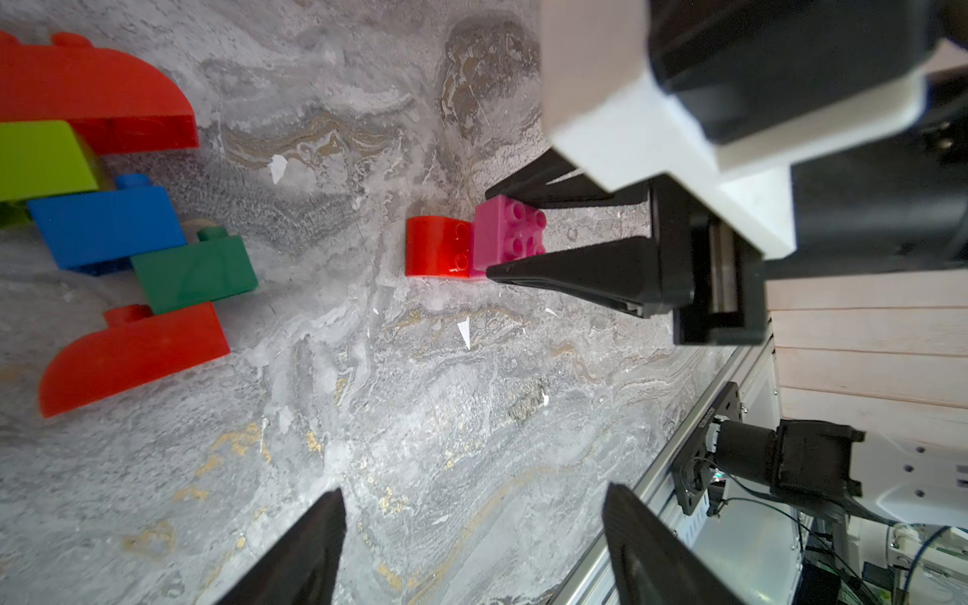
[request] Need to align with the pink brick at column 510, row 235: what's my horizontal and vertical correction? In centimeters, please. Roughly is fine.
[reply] 2 to the right / 4 up
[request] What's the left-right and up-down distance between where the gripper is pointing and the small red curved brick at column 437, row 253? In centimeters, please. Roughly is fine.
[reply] 2 to the left / 3 up
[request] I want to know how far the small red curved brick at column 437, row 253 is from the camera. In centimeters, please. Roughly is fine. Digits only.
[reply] 18
